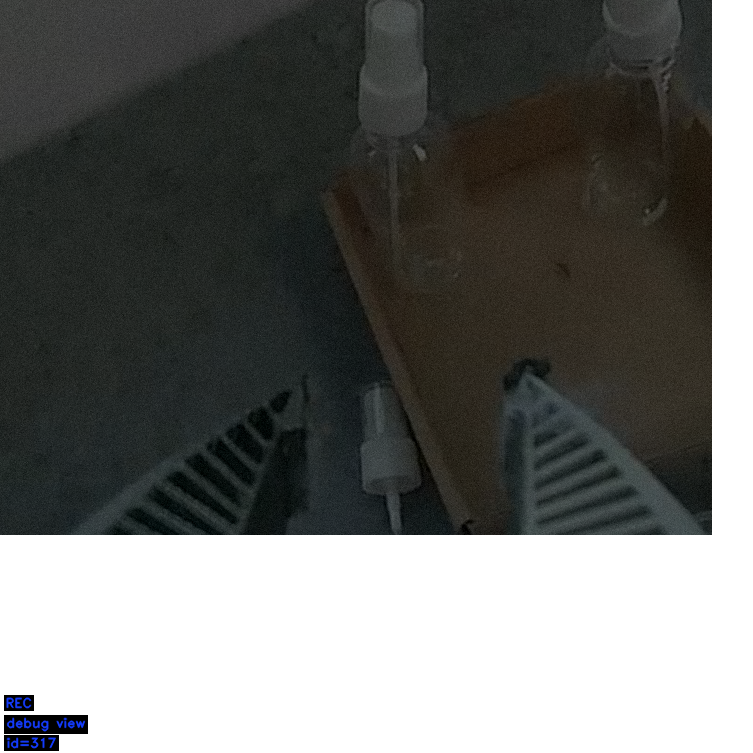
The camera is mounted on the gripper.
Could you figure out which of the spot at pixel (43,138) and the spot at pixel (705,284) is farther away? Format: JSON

{"estimate": "spot at pixel (43,138)"}

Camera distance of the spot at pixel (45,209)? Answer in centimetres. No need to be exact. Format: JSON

{"estimate_cm": 44}

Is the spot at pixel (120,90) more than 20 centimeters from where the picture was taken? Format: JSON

{"estimate": true}

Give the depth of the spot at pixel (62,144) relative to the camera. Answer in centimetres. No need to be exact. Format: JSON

{"estimate_cm": 45}

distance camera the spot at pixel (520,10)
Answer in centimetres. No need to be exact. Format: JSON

{"estimate_cm": 43}

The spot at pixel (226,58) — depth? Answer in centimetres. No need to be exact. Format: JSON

{"estimate_cm": 46}

